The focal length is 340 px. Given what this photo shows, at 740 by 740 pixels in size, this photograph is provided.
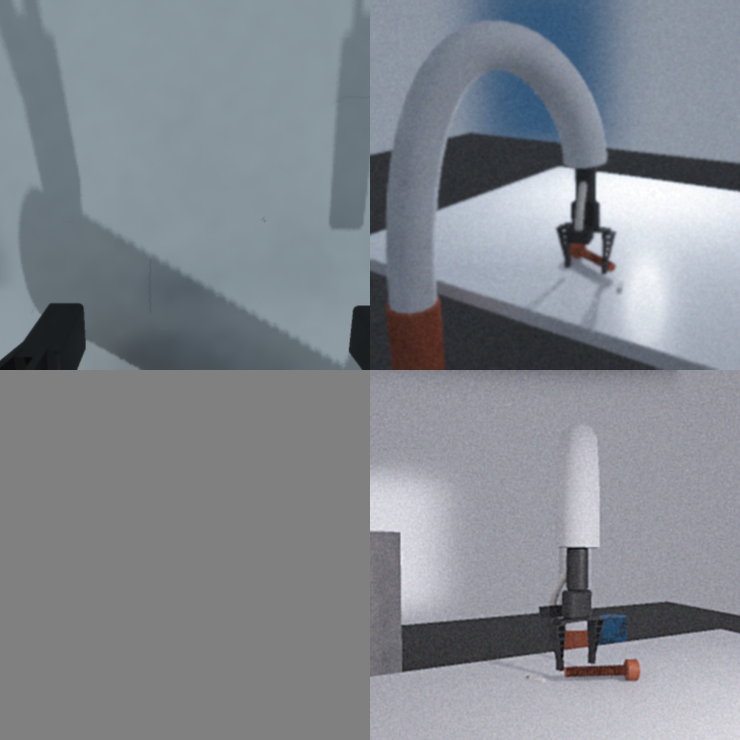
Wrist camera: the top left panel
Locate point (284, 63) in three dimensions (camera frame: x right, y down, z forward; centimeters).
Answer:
(2.6, -3.2, 9.0)

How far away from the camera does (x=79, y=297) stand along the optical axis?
0.335ft

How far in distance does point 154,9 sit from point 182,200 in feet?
0.17

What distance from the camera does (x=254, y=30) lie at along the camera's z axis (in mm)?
89

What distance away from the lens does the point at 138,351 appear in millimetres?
106

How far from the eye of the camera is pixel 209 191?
96 millimetres

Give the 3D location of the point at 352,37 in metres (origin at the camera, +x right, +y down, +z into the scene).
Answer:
(0.043, -0.038, 0.089)

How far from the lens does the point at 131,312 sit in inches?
4.07

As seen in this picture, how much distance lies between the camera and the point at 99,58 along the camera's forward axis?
89mm

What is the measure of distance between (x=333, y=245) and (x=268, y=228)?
1.9 cm

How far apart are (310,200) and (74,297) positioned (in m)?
0.07

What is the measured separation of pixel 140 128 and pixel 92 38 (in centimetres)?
2.6

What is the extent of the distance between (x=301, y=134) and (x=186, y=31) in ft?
0.13

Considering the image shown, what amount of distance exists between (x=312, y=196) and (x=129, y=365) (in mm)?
76

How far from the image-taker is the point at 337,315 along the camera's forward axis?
10.4 centimetres

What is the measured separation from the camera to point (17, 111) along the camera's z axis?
0.299 feet

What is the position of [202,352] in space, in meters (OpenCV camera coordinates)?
(0.005, 0.052, 0.106)

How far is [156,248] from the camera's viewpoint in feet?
0.33
